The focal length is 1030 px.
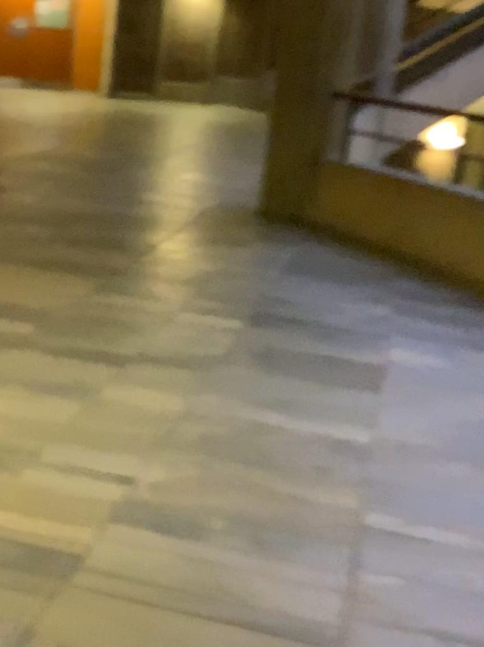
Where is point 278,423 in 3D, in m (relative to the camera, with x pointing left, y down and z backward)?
(-0.11, 0.31, -3.26)

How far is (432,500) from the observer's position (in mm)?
2865

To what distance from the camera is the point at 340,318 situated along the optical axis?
452cm

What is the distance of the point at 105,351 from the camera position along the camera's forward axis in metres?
3.73

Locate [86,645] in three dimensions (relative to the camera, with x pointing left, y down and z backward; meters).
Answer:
(0.30, 0.62, -2.03)

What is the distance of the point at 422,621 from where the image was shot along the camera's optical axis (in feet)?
7.47

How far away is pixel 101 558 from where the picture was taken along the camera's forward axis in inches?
92.6

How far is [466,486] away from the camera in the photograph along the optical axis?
2.99 meters

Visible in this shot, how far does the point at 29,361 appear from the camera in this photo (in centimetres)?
355

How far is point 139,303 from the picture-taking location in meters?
4.36

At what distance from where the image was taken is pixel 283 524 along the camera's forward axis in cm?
262
